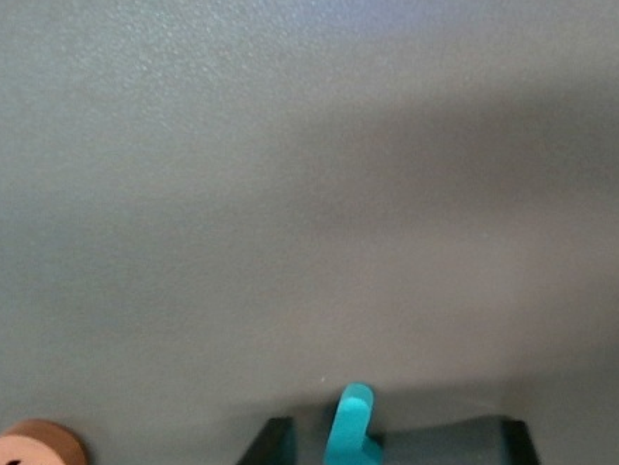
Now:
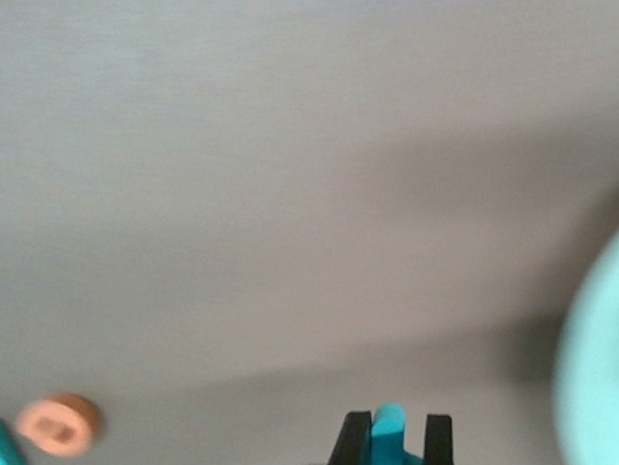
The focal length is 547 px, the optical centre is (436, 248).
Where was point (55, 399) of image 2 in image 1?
[24, 432]
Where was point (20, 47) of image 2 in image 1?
out of view
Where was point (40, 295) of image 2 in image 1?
out of view
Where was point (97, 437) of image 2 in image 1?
out of view
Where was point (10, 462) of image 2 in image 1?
out of view
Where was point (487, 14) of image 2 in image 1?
out of view
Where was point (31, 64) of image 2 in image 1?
out of view
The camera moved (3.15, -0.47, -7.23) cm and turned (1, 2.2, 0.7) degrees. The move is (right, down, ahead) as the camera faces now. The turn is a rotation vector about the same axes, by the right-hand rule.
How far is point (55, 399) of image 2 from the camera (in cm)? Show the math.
Match in image 1: (24, 432)
Lens distortion: small
With the camera's turn undone = (24, 432) rotated by (-1, -2.2, -0.7) degrees = (-10, 454)
Parallax in x = -10 - 55 = -65 px
Pixels from centre = -10 - 436 = -446 px
Depth = (focal length · move right - pixels from centre · move ahead) / parallax = (547 · 3.15 - (-446) · (-7.23)) / (-65) = (1723.05 - 3224.58) / (-65) = -1501.53 / (-65) = 23.1 cm
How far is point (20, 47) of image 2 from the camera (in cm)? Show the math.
Match in image 1: out of view, so can't triangulate
Estimated depth ≈ 19.2 cm
